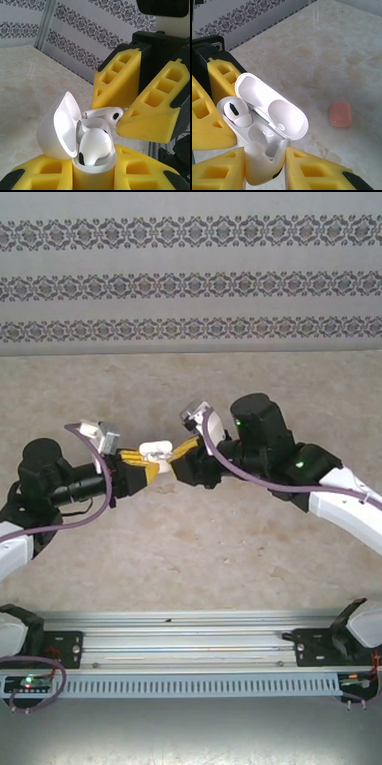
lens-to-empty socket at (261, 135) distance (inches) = 4
